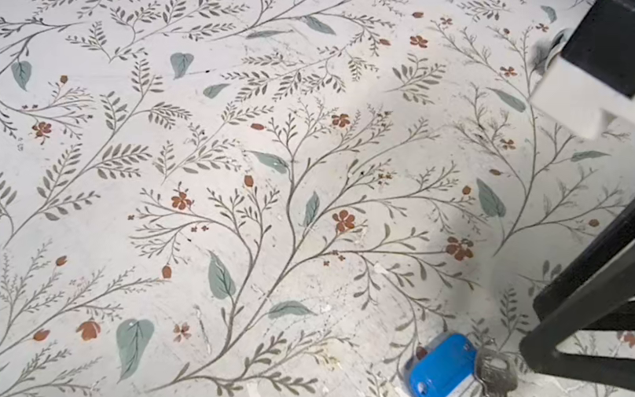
Q: The surface at (469, 68): less than 93 centimetres from camera?
A: yep
Q: I'd like the distance from the camera to the surface at (31, 285). (Unit: cm)
A: approximately 28.2 centimetres
Q: From this vantage point, how far off is the surface at (86, 167)? (Unit: cm)
A: approximately 34.0 centimetres
Q: What's the camera depth reading for the surface at (540, 236)? (Unit: cm)
A: approximately 36.8 centimetres
Q: how far away is the surface at (469, 190) from the camera in this shot
(Unit: cm)
A: approximately 38.4 centimetres
Q: Report the depth value at the surface at (466, 154). (Unit: cm)
A: approximately 40.6 centimetres
Q: what is distance between the surface at (469, 190) and the surface at (464, 310)
(Unit: cm)
A: approximately 9.3 centimetres
Q: How far is the surface at (464, 310) from where the picture was taken? (Unit: cm)
A: approximately 32.1 centimetres
